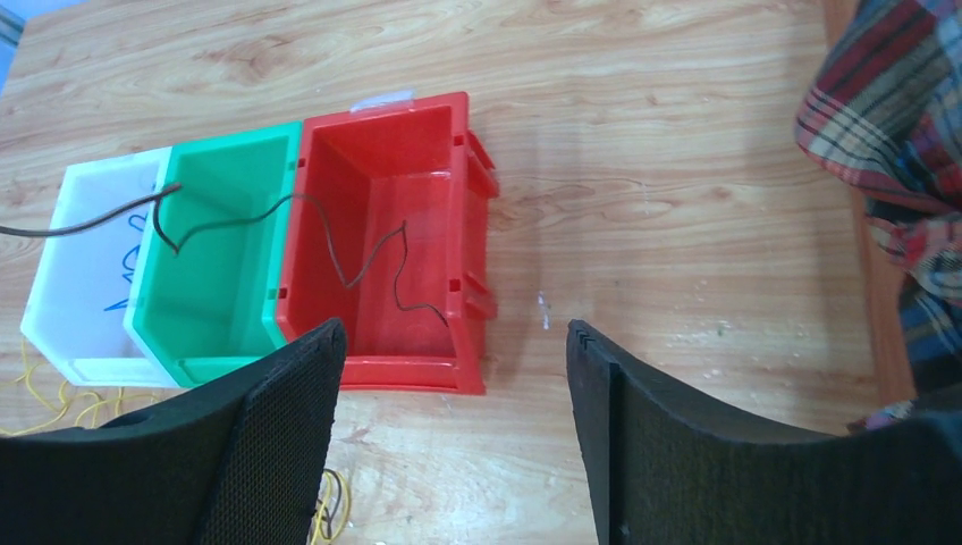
For this image, determine the depth of the red plastic bin. In cm, please. 31.2 cm.
